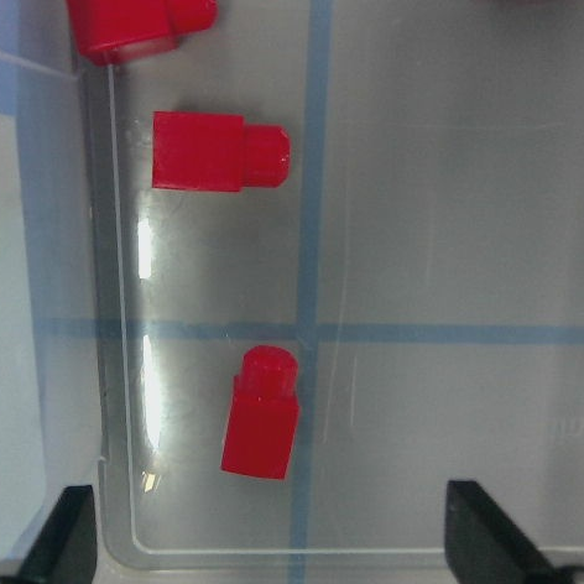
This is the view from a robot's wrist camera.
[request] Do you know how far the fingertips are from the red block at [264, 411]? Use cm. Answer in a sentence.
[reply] I estimate 9.7 centimetres.
